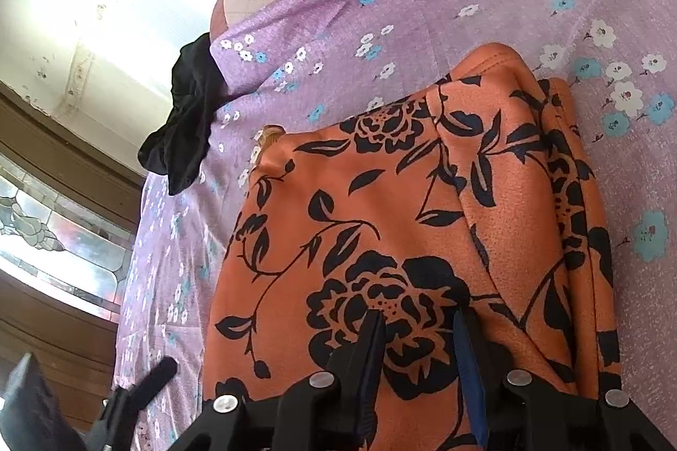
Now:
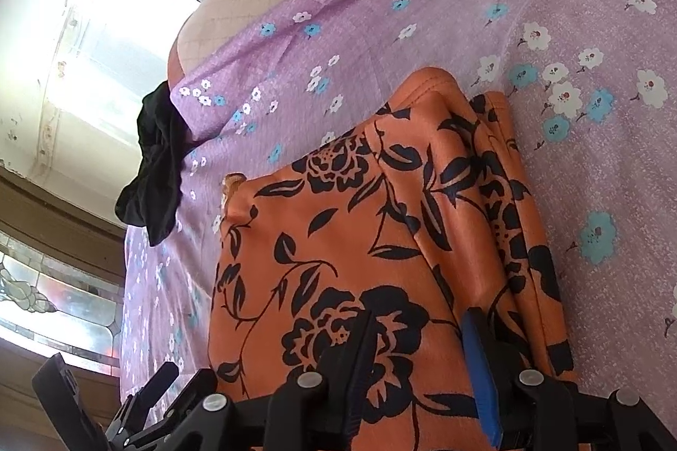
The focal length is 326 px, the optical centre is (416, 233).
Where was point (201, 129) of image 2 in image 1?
[237, 84]
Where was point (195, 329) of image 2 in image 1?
[205, 281]
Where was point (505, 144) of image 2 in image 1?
[569, 128]
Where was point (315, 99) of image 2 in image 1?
[364, 64]
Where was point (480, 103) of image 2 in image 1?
[544, 86]
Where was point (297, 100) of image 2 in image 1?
[344, 64]
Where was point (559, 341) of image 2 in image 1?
[609, 329]
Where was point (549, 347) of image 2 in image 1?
[599, 333]
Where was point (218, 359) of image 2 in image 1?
[227, 312]
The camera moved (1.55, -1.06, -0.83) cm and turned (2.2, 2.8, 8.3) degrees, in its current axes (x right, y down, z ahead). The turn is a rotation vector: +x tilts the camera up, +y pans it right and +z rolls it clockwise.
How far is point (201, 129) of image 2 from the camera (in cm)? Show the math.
In image 1: (237, 84)
Lens distortion: too large to triangulate
Estimated depth ≈ 48.5 cm
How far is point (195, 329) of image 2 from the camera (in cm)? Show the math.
In image 1: (205, 281)
Lens distortion: too large to triangulate
Estimated depth ≈ 29.9 cm
